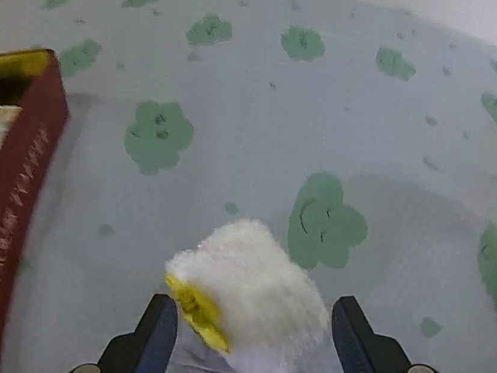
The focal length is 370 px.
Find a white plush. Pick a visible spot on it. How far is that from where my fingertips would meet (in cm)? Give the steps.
Where the fingertips would meet: at (252, 297), depth ≈ 13.1 cm
White plush: at (274, 318), depth ≈ 13.3 cm
Forward = object depth - fingertip depth = 13.3 - 13.1 = 0.2 cm
Right of the fingertips ≈ 0.8 cm
Down from the fingertips ≈ 0.9 cm
Distance = √(forward² + right² + down²) = √(0.2² + 0.8² + 0.9²) = 1.2 cm
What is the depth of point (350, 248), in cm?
19.6
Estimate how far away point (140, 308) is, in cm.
16.1
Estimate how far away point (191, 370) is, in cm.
14.6
